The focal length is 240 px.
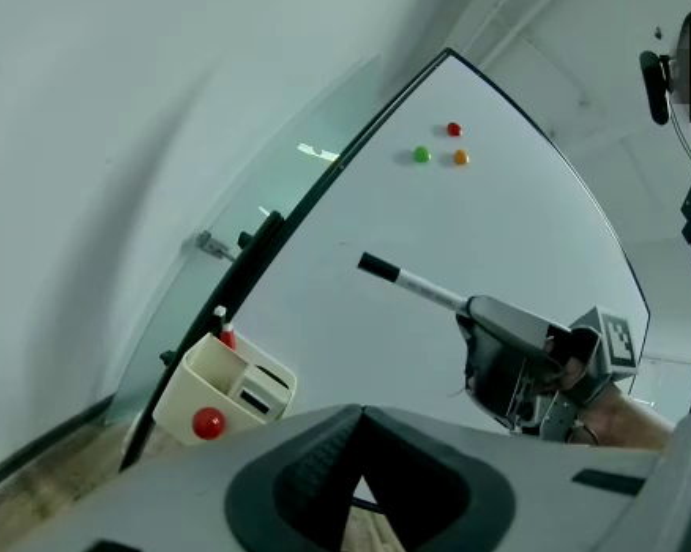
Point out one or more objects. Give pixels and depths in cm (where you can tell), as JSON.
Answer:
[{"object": "holder", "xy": [223, 387]}, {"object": "marker", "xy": [420, 284], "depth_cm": 21.4}, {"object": "red magnet", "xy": [209, 423], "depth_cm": 17.8}]

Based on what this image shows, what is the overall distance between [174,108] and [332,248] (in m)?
0.540

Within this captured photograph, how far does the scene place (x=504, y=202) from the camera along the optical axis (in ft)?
1.273

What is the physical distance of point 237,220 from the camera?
3.284 ft

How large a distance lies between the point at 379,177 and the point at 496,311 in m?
0.260

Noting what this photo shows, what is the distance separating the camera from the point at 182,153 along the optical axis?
56.0 centimetres

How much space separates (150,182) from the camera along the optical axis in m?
0.515

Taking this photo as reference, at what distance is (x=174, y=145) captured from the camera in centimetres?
51.4

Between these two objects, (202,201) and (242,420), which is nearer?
(242,420)

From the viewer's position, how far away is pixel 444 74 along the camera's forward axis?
0.400 metres

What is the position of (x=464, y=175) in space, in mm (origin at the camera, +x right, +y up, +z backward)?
(209, 180, -378)

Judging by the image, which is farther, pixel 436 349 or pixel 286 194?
pixel 286 194

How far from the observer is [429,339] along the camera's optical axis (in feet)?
1.118

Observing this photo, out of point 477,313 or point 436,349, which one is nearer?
point 477,313

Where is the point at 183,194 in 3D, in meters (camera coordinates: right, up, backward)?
(-0.526, 0.267, -0.677)

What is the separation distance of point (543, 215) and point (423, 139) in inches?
11.91

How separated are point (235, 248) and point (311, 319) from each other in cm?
88.0

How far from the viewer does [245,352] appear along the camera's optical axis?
29.7 cm
